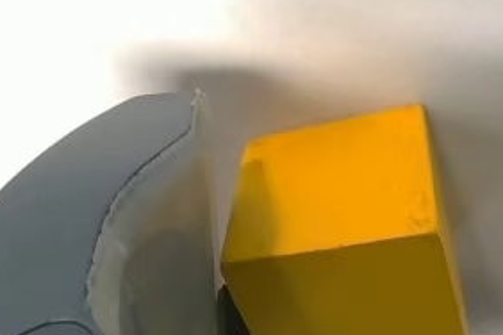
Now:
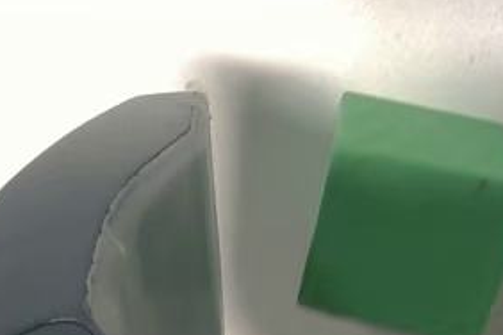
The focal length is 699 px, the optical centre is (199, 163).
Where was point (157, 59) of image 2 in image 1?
out of view
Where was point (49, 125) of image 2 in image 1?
out of view
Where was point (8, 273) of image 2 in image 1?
on the gripper
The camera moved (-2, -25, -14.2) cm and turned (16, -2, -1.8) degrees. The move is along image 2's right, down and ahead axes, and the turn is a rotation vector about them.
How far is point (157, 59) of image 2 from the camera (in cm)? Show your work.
Match in image 1: out of view, so can't triangulate
Depth by eye ≈ 18.3 cm
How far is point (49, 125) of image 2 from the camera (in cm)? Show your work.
Match in image 1: out of view, so can't triangulate
Depth by eye ≈ 19.8 cm
